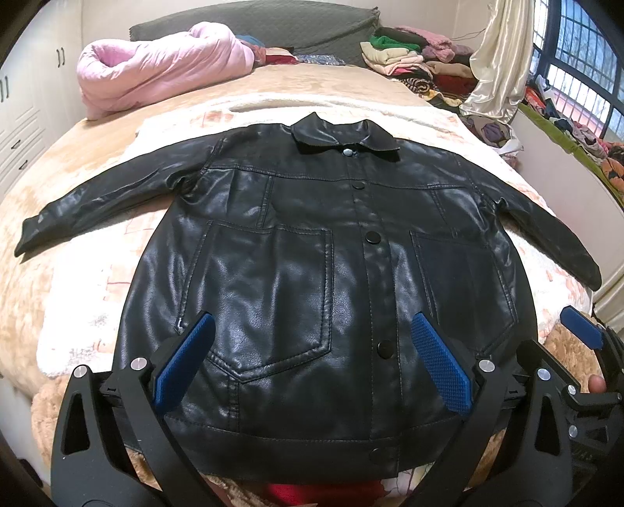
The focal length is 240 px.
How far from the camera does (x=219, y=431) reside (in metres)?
0.13

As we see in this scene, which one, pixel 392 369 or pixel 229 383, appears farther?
pixel 392 369

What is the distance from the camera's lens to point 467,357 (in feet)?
0.23

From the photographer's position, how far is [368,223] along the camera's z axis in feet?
0.85

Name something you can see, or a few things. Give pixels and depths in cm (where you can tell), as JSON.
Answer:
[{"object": "black leather jacket", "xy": [312, 273], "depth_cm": 21.1}, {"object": "bed", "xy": [55, 172]}]

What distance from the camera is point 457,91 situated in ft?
4.31

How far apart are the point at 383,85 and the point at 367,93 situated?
327 mm

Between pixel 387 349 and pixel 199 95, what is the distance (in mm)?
957

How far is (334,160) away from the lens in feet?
1.17

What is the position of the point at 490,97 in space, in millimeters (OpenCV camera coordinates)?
(1364, -1157, 1170)

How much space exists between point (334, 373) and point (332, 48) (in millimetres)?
2169

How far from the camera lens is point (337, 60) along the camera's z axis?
146.5 cm

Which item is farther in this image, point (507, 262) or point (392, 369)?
point (507, 262)

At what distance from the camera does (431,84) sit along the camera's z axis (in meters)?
1.28

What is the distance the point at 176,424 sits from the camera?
12.2 cm

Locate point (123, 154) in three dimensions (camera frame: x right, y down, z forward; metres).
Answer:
(-0.422, -0.212, 0.385)

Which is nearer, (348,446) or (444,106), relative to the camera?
(348,446)

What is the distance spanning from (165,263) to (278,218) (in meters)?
0.13
